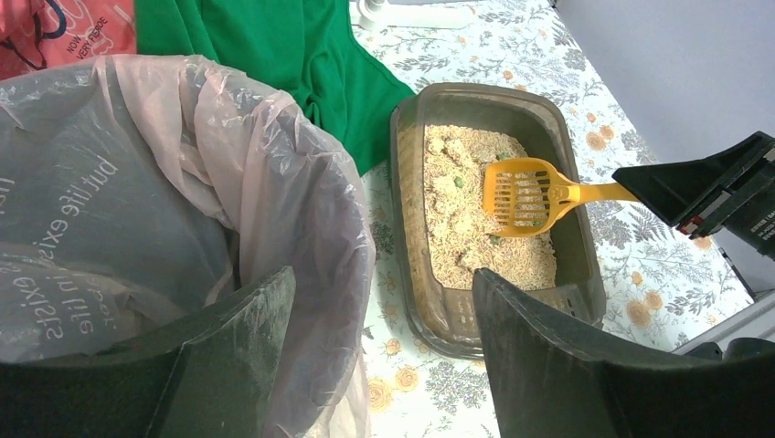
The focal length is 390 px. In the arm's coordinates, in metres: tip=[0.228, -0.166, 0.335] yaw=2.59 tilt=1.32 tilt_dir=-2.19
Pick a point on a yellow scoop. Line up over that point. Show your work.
Yellow scoop: at (531, 196)
Going straight down, the gripper lands at: (357, 307)
Error right in the image ≈ 0.250 m
Error up in the image ≈ 0.197 m
Image right, in the arm's axes = (cos(yaw), sin(yaw)) = (cos(2.59), sin(2.59)) = (-0.852, 0.524)
Image up, in the arm's axes = (-sin(yaw), cos(yaw)) = (-0.524, -0.852)
Move = error right · image right + error up · image up = 0.250 · (-0.852, 0.524) + 0.197 · (-0.524, -0.852) = (-0.316, -0.037) m
Target = tip + move = (0.228, -0.166) + (-0.316, -0.037) = (-0.088, -0.203) m
Length of the move = √((-0.316)² + (-0.037)²) = 0.318 m
Lined up already (within 0.02 m)? 0.318 ≥ 0.02, so no
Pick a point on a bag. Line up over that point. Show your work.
Bag: at (186, 169)
Going straight down, the gripper lands at: (357, 307)
Error right in the image ≈ -0.111 m
Error up in the image ≈ 0.098 m
Image right, in the arm's axes = (cos(yaw), sin(yaw)) = (cos(2.59), sin(2.59)) = (-0.852, 0.524)
Image up, in the arm's axes = (-sin(yaw), cos(yaw)) = (-0.524, -0.852)
Move = error right · image right + error up · image up = -0.111 · (-0.852, 0.524) + 0.098 · (-0.524, -0.852) = (0.043, -0.142) m
Target = tip + move = (0.228, -0.166) + (0.043, -0.142) = (0.271, -0.308) m
Length of the move = √(0.043² + (-0.142)²) = 0.148 m
Lined up already (within 0.02 m)? 0.148 ≥ 0.02, so no
